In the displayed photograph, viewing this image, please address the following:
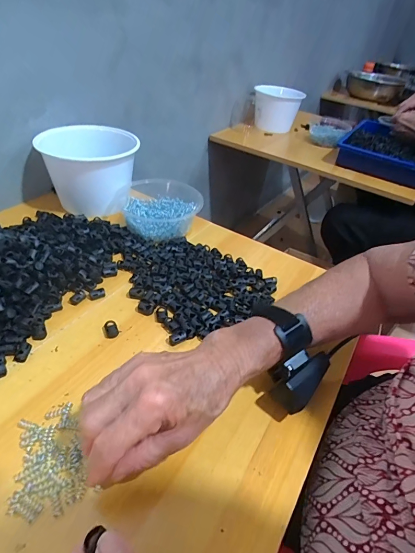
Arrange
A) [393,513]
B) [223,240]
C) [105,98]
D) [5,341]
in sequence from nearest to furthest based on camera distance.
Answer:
[393,513], [5,341], [223,240], [105,98]

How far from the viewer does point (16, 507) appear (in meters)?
0.252

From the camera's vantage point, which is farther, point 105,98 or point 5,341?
point 105,98

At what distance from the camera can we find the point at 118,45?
26.38 inches

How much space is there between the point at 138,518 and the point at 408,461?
0.688 feet

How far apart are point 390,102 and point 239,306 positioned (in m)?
1.717

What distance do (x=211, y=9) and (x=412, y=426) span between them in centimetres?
99.9

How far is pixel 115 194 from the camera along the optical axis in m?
0.568

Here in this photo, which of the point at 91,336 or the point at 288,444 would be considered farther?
the point at 91,336

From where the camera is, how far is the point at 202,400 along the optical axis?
0.833 ft

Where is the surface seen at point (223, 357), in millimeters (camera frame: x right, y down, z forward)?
(14, 70, 284)

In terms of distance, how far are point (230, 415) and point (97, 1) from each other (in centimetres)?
70.6

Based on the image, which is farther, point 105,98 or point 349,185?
point 349,185

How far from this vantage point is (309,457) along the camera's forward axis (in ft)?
1.002

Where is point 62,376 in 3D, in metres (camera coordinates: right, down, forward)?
(-0.151, 0.104, 0.345)

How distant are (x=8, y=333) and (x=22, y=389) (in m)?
0.070

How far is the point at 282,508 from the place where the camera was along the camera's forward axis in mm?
271

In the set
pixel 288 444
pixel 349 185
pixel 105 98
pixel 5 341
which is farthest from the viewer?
pixel 349 185

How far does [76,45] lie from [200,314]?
1.788 ft

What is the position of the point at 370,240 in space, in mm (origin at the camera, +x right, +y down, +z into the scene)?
(455, -100, 924)

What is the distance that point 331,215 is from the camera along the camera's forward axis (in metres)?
0.910

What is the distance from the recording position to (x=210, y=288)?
457mm

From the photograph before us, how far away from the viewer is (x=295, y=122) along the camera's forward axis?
113.0 centimetres
